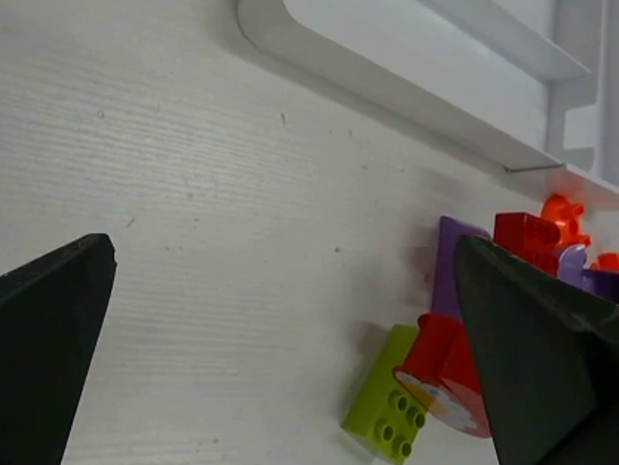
1. how much to nudge the hand left or right for the yellow-green lego seen at (385,419)
In m, please. Roughly is fine.
right: 0.04
2. What's the spacing between the jaw tips and the red lego seen at (533,238) in m? Roughly is fine. Just the number.
0.20
